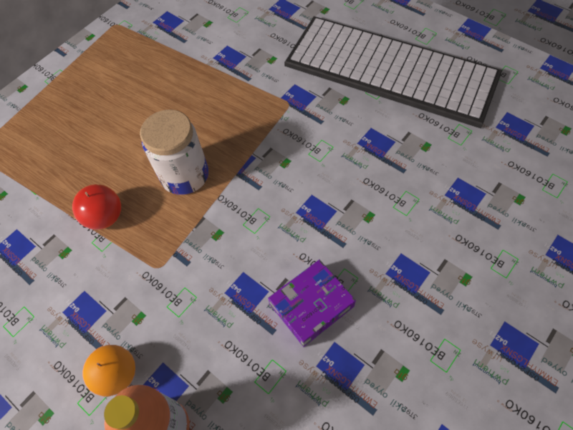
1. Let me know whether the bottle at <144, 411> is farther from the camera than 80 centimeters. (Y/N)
N
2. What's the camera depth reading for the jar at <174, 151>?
Close to 67.7 centimeters.
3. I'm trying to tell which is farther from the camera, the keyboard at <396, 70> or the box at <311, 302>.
Probably the keyboard.
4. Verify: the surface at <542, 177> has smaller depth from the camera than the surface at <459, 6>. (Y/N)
Y
